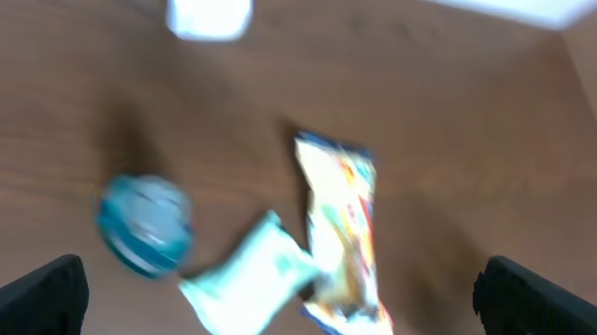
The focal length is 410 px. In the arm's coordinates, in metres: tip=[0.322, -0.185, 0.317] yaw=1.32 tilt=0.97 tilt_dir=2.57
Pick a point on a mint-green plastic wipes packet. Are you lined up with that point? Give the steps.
Mint-green plastic wipes packet: at (240, 292)
Going straight down, the gripper lands at: (126, 315)
Offset right in the image ≈ 0.095 m
Offset up in the image ≈ 0.020 m
Image right, in the arm's axes = (cos(yaw), sin(yaw)) = (cos(1.32), sin(1.32)) = (0.248, 0.969)
Image up, in the arm's axes = (-sin(yaw), cos(yaw)) = (-0.969, 0.248)
Move = offset right * image right + offset up * image up = 0.095 * (0.248, 0.969) + 0.020 * (-0.969, 0.248) = (0.004, 0.097) m
Target = tip + move = (0.322, -0.185) + (0.004, 0.097) = (0.326, -0.088) m
Length of the move = sqrt(0.004^2 + 0.097^2) = 0.097 m
Lined up (within 0.02 m)? 0.097 >= 0.02, so no
